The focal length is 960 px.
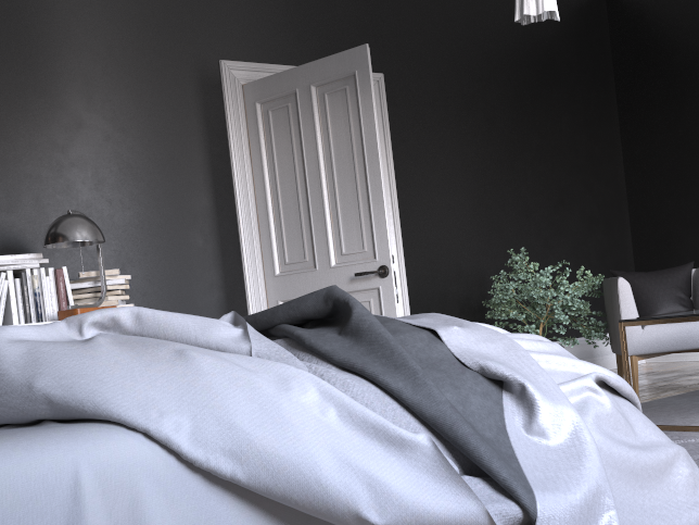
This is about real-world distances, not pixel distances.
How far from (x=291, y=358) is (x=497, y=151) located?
6106 millimetres

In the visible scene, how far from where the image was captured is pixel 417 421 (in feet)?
6.95

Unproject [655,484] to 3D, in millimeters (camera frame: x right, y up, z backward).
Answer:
(767, -555, -2362)

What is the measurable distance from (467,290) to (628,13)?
321 cm

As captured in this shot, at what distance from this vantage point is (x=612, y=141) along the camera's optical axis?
29.4ft

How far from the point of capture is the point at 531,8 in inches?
156

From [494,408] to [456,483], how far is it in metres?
0.30

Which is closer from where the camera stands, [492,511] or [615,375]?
[492,511]

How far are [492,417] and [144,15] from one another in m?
4.80

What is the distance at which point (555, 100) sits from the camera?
28.0 ft

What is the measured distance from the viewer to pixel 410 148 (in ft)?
24.6

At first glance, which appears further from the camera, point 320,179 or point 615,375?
point 320,179

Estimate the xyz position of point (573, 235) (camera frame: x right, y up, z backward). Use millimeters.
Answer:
(1985, 239, -8502)

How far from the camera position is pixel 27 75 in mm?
5785

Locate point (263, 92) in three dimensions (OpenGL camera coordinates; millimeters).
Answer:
(-572, 1122, -6528)

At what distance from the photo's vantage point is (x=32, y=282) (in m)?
5.29

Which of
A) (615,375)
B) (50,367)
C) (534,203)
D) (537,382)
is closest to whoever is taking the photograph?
(50,367)

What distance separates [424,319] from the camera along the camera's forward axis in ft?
8.72

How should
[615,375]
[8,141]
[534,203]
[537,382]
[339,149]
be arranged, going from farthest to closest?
[534,203], [339,149], [8,141], [615,375], [537,382]

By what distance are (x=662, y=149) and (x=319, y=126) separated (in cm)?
386

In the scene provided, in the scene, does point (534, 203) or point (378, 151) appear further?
point (534, 203)

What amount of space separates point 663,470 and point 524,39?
6505 mm

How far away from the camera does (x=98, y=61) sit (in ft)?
19.9
